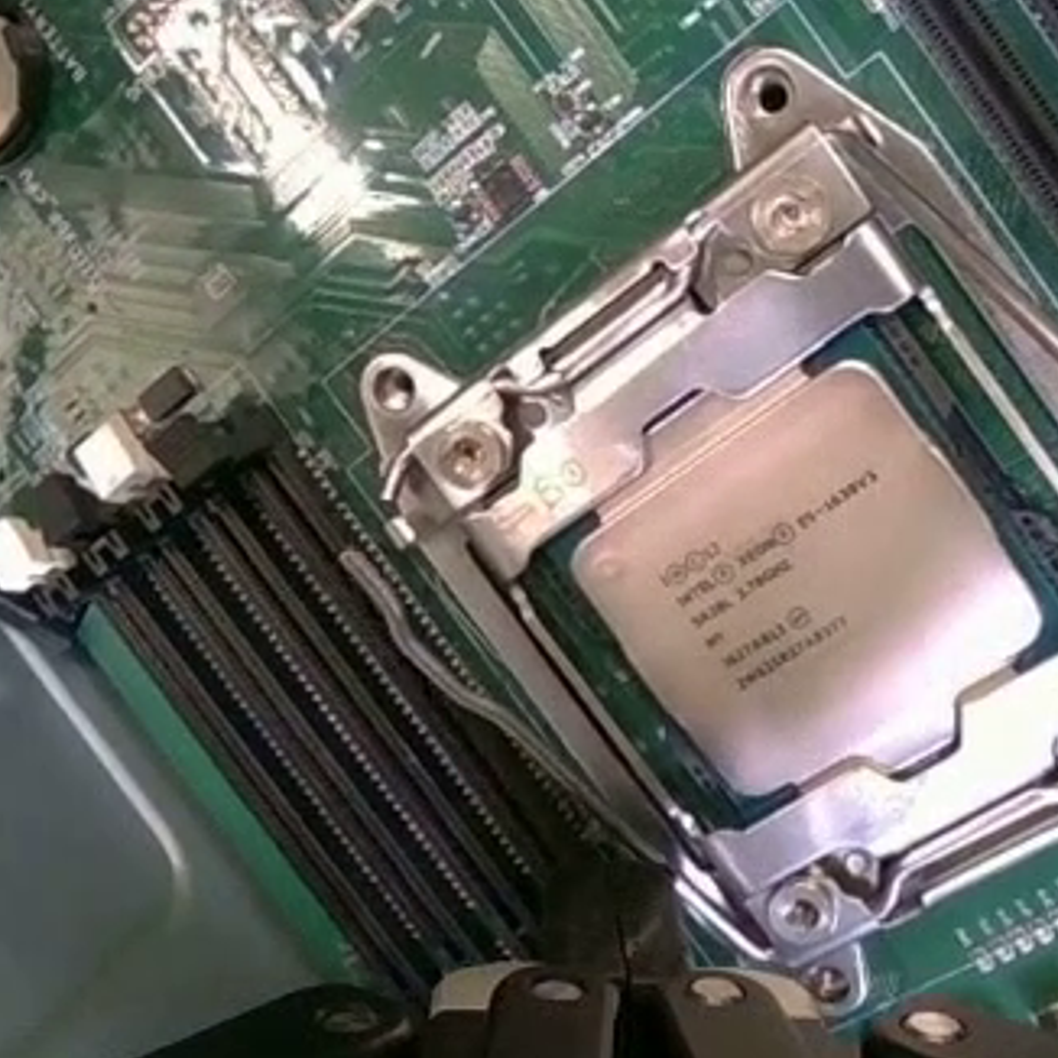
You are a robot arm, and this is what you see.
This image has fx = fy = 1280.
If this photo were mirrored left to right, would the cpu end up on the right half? no
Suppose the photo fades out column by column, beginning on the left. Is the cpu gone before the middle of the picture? no
